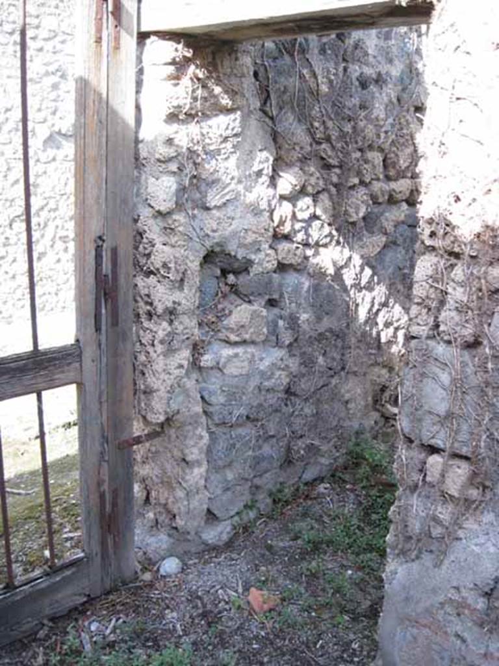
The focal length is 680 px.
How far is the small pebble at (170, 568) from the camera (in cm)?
277.5
